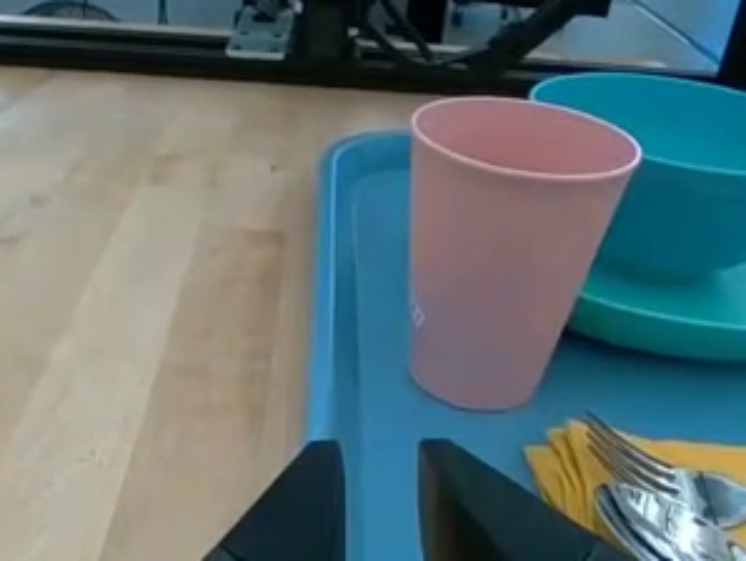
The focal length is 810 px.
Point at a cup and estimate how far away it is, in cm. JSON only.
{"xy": [494, 236], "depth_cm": 28.9}
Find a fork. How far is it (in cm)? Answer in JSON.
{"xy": [727, 502], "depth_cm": 28.6}
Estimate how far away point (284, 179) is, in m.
0.539
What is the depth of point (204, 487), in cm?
31.5
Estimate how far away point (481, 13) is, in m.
1.084
